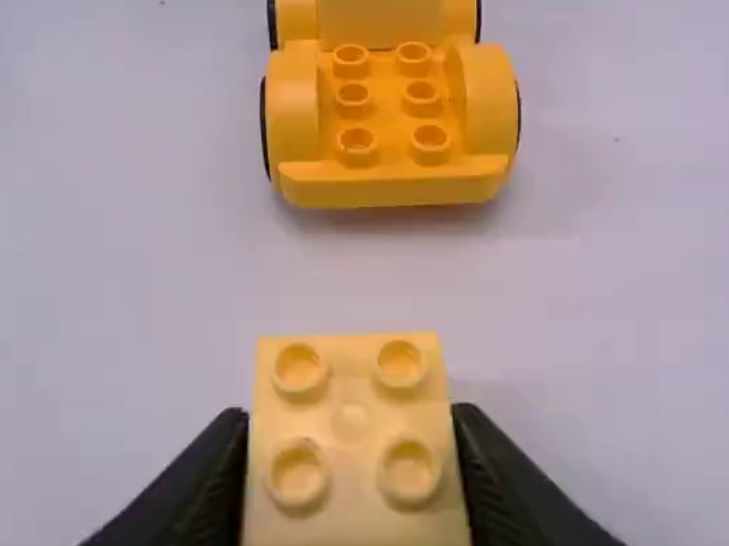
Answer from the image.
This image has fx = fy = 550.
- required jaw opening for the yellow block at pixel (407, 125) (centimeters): 5.5
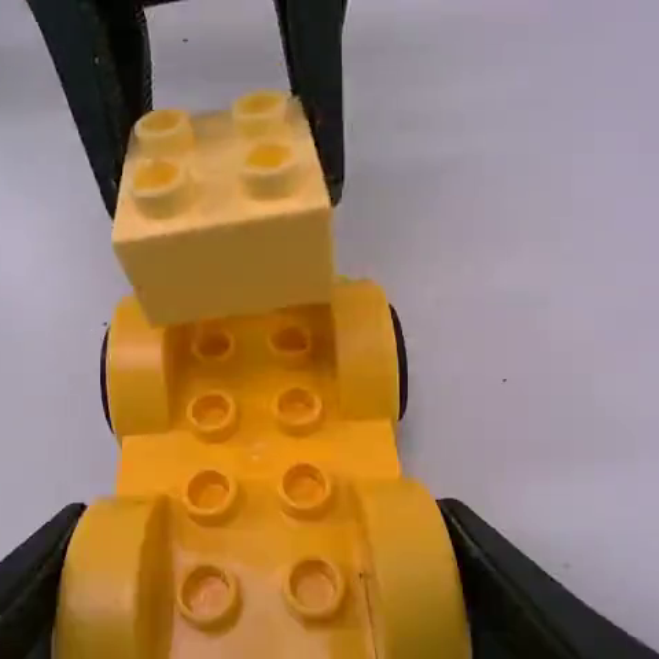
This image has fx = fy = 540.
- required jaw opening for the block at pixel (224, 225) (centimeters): 3.1
